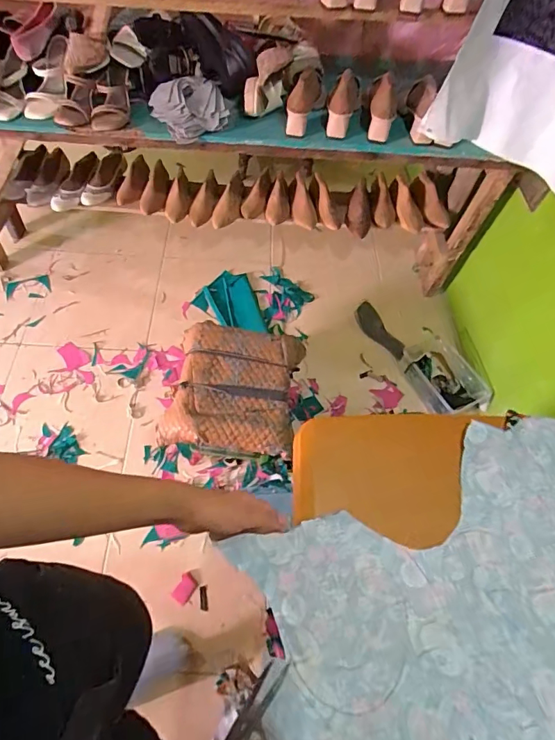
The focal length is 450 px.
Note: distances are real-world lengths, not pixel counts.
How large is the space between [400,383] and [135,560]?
35.65 inches

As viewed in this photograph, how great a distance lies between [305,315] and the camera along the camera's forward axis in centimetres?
160.3

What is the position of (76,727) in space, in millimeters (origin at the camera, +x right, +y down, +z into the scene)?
(-145, 250, 347)

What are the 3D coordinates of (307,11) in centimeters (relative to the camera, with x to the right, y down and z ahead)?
(6.9, -82.8, 95.3)

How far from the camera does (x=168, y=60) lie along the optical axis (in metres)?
1.08

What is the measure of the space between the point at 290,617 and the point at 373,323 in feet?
3.98

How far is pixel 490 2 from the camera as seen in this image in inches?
34.66

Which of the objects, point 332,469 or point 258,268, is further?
point 258,268

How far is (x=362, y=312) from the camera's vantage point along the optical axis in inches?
63.85

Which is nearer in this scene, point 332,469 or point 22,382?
point 332,469

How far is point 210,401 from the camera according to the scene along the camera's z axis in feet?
3.58

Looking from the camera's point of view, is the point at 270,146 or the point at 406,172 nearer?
the point at 270,146

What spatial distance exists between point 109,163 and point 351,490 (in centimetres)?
140.7

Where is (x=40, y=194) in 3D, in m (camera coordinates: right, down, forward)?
(-0.791, -0.586, 1.389)

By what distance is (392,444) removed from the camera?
60.7cm

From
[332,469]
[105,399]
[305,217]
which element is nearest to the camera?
[332,469]

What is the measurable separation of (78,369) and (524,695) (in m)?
1.29

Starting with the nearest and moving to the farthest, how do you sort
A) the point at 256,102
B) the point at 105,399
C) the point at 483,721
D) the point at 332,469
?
the point at 483,721
the point at 332,469
the point at 256,102
the point at 105,399

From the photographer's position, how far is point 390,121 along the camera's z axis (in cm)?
107.5

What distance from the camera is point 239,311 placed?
1.59 meters

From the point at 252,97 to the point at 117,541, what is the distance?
117.7 cm

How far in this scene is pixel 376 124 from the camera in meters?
1.08

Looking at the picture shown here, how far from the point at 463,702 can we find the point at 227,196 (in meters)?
1.31
